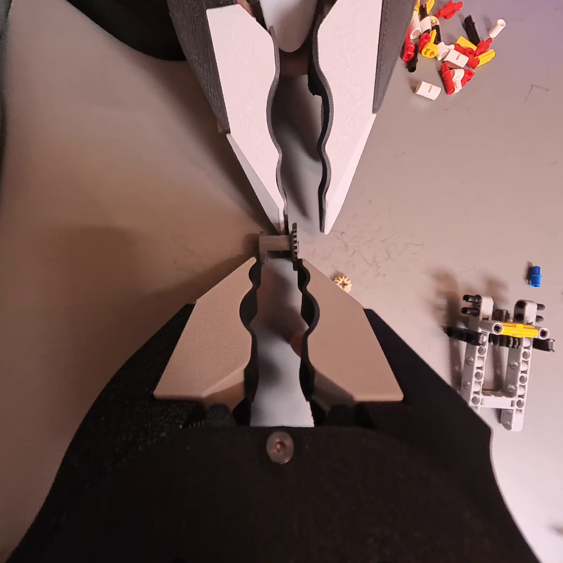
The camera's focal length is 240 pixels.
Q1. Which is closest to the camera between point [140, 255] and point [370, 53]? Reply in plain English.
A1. point [370, 53]

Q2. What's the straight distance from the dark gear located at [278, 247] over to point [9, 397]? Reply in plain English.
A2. Around 6.8 inches.

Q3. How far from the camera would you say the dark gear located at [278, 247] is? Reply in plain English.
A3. Approximately 5.6 inches.

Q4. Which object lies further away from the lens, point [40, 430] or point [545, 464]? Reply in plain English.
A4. Point [545, 464], by depth.

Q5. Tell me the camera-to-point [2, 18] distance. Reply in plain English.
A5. It's roughly 6.0 inches from the lens.

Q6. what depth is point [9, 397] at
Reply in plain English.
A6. Looks like 5.2 inches.

